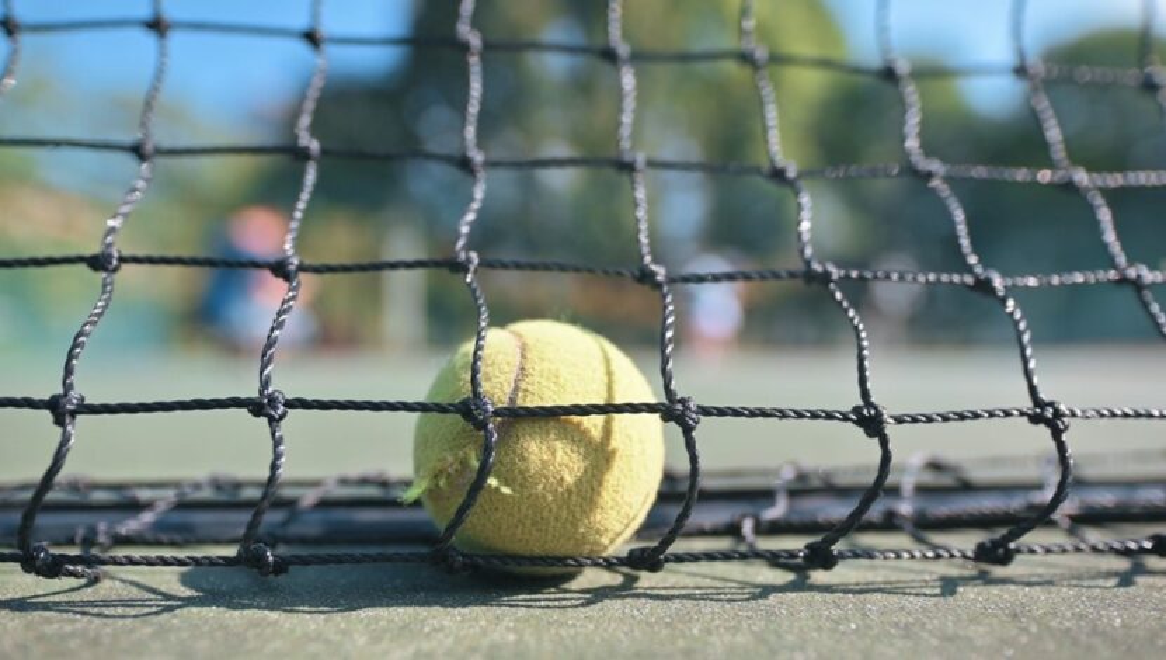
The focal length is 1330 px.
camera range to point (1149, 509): 39.9 cm
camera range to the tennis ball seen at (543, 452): 34.7 cm
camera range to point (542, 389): 35.2 cm
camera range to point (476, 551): 35.6 cm
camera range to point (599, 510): 34.9 cm
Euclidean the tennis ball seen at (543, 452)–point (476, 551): 3.4 cm
